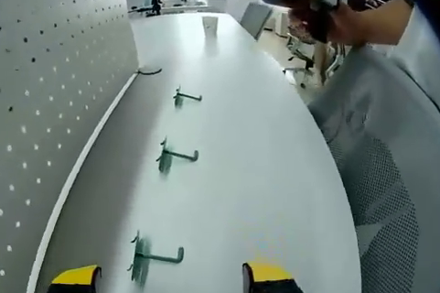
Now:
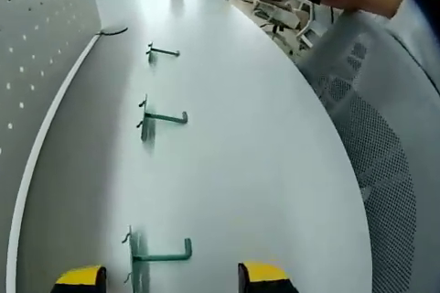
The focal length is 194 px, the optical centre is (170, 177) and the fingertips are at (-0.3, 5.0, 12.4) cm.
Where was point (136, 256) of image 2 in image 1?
[139, 253]
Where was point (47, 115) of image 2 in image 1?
[82, 151]
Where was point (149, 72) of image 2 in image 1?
[174, 115]
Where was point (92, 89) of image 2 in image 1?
[125, 127]
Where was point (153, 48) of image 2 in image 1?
[179, 93]
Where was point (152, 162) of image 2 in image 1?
[165, 188]
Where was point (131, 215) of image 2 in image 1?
[142, 225]
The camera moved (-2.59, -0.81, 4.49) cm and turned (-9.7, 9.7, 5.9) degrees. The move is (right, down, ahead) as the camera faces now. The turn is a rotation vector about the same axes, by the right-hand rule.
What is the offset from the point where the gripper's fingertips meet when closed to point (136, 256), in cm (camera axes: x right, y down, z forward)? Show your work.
In image 1: (139, 253)
Lens distortion: small
With the camera's turn undone = (139, 253) rotated by (9.7, -9.7, -5.9) degrees = (113, 224)
Disparity in y = 224 - 256 = -32 px
Pixels from centre = 224 - 177 = 47 px
Depth = (focal length * move down - pixels from centre * move ahead) / disparity = (194 * (-0.81) - 47 * 4.49) / (-32) = (-157.14 - 211.03) / (-32) = -368.17 / (-32) = 11.5 cm
Right of the camera: about -2.2 cm
Down from the camera: about 5.1 cm
From the fingertips = (right, down, depth) - fingertips = (-2.2, 5.1, 11.5) - (-0.3, 5.0, 12.4) = (-1.9, 0.1, -0.9) cm
If I closed now, would that point be between the fingertips? yes
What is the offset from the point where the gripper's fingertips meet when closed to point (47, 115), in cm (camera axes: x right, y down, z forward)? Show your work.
In image 1: (82, 151)
Lens distortion: too large to triangulate
Depth by eye: about 18.1 cm
Right of the camera: about -14.1 cm
Down from the camera: about -7.0 cm
From the fingertips = (right, down, depth) - fingertips = (-14.1, -7.0, 18.1) - (-0.3, 5.0, 12.4) = (-13.8, -12.0, 5.7) cm
If I closed now, would that point be between the fingertips? no
